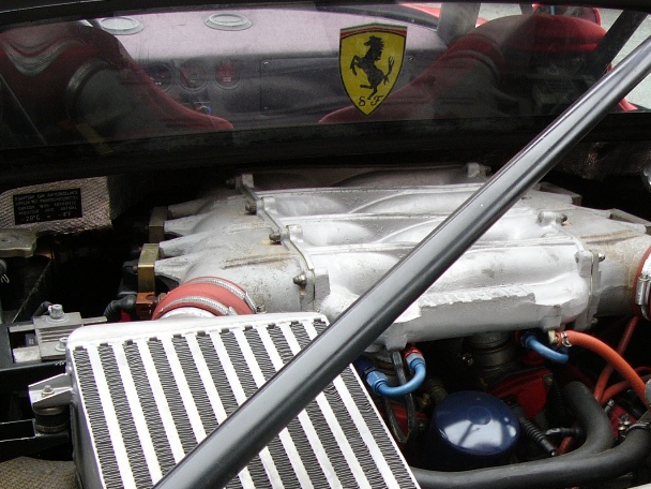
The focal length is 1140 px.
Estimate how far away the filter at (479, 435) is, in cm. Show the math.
Edge pixels: (428, 431), (520, 431)
True size ≈ 10.2 cm
Size in the image = 520 - 428 = 92 px
Distance = focal length × true size / size in the image = 1140 × 10.2 / 92 = 126.4 cm
